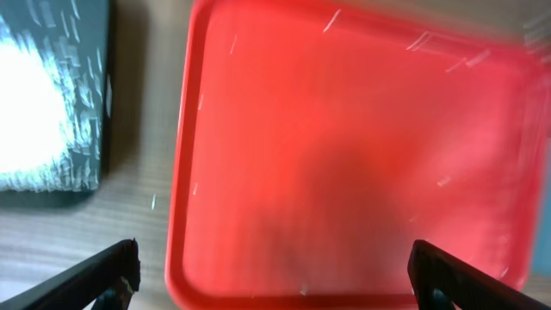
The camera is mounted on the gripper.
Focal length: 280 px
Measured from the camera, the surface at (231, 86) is 25 centimetres away.
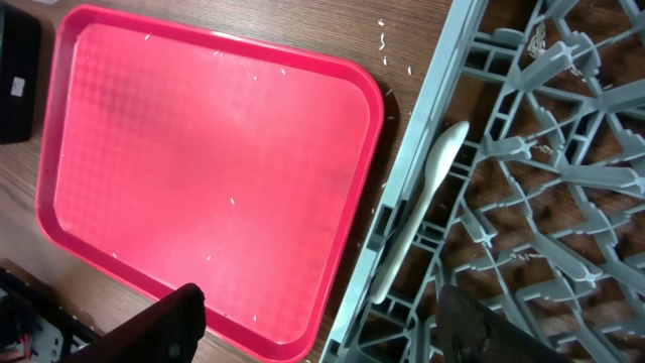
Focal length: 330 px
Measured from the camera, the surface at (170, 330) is 7 centimetres away.
